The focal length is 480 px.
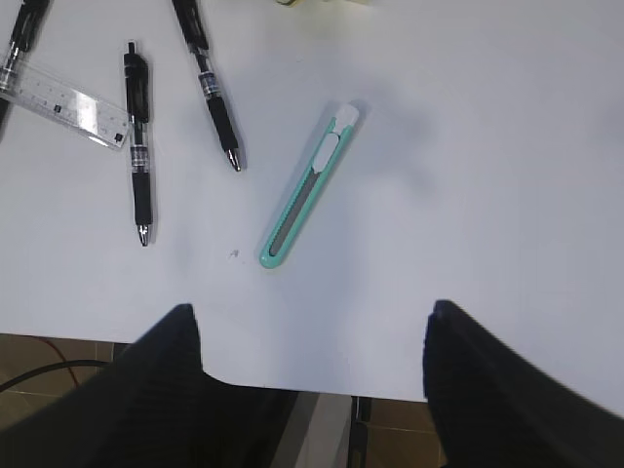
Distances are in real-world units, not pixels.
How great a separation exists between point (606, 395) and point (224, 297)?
0.269m

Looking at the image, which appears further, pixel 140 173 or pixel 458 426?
pixel 140 173

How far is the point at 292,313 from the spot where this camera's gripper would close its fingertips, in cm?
23.1

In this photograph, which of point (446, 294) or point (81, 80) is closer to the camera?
point (446, 294)

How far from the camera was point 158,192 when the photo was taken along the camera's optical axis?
1.174 feet

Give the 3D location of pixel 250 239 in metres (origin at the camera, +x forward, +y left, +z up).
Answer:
(0.349, 0.047, -0.017)

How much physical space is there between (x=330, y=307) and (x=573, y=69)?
228 millimetres

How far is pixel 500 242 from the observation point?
1.067 feet

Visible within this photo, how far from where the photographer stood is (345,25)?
1.099 feet

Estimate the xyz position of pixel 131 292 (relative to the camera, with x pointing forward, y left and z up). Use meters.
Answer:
(0.363, 0.138, -0.058)

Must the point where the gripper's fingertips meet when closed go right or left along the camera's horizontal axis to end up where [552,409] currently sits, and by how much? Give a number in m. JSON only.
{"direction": "right", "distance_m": 0.037}

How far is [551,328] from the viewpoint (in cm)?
32.3

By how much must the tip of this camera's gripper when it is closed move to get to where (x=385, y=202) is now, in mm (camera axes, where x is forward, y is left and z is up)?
(214, -51, 35)

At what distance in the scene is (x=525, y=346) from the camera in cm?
32.6

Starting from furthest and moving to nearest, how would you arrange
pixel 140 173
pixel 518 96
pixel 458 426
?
pixel 140 173, pixel 518 96, pixel 458 426

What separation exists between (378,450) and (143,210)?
105.9 cm

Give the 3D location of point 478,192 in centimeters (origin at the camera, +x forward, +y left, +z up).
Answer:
(32.6, -11.2, 1.6)

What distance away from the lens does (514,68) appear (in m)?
0.321

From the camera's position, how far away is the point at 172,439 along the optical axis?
0.099m

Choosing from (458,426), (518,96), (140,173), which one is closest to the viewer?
(458,426)

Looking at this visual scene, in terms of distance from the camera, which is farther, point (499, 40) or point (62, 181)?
point (62, 181)

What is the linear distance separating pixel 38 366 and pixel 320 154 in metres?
1.293

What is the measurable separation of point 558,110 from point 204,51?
0.245 m

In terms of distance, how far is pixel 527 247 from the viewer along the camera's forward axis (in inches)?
12.72

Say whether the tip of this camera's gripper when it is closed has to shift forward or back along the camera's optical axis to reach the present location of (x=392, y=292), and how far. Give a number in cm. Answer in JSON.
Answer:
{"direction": "forward", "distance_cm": 21.5}

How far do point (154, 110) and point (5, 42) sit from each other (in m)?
0.132

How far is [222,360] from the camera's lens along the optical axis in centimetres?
35.5
